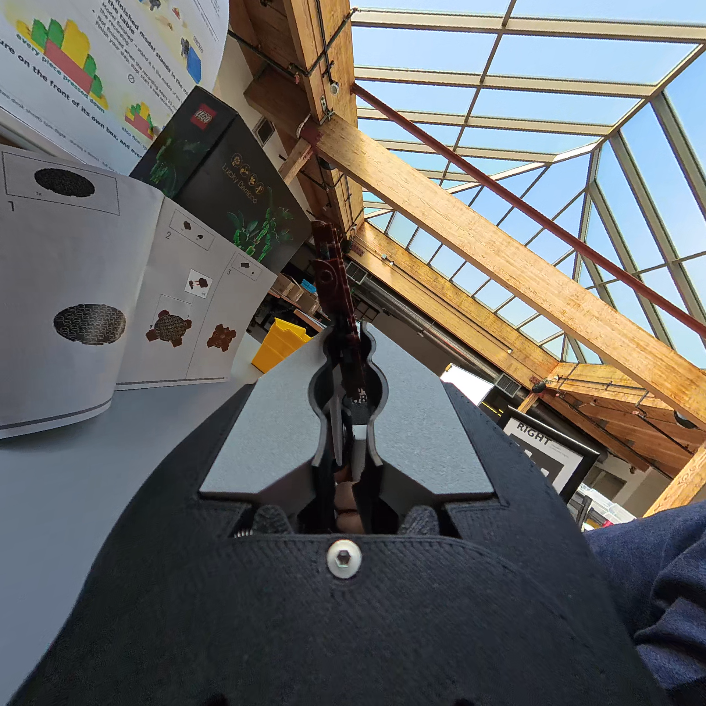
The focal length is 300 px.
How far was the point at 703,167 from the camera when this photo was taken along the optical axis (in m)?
4.156

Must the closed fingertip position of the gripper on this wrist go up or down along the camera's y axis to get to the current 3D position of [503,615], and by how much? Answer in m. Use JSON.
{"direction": "down", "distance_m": 0.053}

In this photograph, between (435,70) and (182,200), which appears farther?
(435,70)

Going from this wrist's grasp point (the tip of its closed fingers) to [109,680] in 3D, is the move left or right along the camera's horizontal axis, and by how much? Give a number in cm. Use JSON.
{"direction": "left", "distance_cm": 3.1}

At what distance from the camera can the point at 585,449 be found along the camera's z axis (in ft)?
2.486

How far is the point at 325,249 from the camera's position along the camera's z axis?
0.406 ft

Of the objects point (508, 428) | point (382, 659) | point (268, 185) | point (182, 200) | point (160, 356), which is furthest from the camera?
point (508, 428)

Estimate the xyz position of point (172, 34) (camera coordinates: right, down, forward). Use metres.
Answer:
(-0.194, -0.342, 0.318)

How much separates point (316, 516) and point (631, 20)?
621.6 centimetres

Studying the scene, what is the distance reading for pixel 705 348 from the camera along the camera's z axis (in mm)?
4794

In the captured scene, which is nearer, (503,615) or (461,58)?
(503,615)

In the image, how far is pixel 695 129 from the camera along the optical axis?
406.7 cm

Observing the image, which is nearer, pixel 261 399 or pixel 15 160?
pixel 261 399

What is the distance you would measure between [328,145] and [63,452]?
17.630 ft

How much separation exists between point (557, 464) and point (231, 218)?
36.61 inches

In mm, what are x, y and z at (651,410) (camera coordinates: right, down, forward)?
(4916, 942, 4880)

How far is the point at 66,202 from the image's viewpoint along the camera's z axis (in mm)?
195

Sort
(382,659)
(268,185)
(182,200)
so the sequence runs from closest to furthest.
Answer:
(382,659) → (182,200) → (268,185)

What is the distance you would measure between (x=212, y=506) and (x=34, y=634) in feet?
0.443

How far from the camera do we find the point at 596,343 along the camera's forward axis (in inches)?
164.73

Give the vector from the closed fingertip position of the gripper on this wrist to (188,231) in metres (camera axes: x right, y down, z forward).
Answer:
(-0.158, -0.102, 0.132)

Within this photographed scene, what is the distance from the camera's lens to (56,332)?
185mm

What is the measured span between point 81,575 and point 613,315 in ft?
18.338

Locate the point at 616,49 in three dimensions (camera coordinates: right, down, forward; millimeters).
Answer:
(3419, -3929, 3838)

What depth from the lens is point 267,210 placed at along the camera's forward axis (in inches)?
13.81

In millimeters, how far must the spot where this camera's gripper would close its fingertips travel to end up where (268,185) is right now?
265

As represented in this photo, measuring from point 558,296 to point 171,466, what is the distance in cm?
521.1
